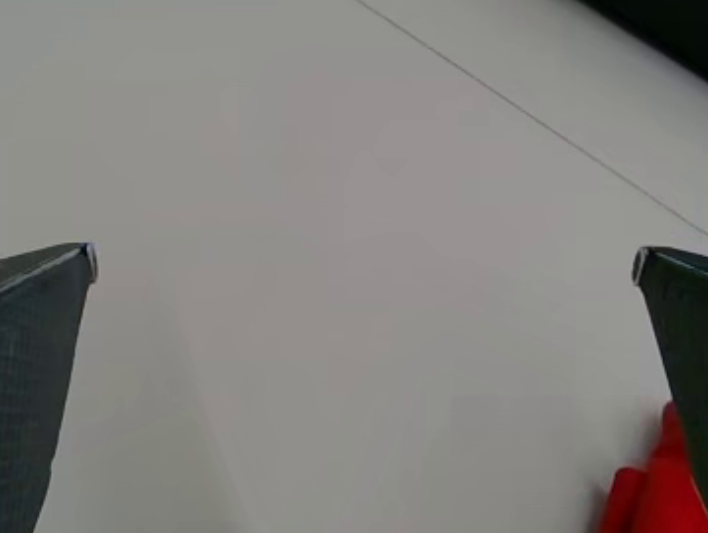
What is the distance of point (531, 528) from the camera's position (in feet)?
0.603

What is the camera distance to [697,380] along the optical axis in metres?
0.089

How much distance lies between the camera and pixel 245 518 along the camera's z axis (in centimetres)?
15.7

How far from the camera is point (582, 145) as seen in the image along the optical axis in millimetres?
365

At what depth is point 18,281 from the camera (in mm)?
77

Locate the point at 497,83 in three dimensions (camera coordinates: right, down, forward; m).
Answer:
(0.071, -0.090, 0.381)

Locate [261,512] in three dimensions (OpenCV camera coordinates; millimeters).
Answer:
(-19, 50, 159)

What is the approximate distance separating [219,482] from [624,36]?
0.459m

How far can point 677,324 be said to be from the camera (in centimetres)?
9.5

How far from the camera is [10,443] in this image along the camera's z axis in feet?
0.242

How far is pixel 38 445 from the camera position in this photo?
8.2 cm

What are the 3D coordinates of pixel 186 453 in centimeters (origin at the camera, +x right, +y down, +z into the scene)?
(-3.5, 3.9, 16.2)

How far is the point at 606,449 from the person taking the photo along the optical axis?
21.3 cm
